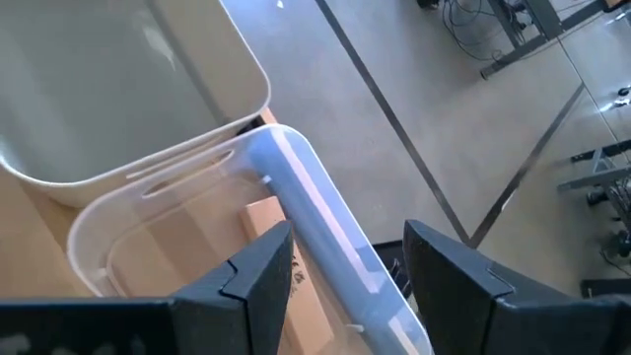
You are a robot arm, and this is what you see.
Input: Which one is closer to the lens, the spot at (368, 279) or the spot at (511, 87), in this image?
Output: The spot at (368, 279), it seems.
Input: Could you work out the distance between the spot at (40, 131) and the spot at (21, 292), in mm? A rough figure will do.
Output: approx 99 millimeters
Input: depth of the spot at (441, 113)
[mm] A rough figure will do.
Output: Roughly 2087 millimeters.
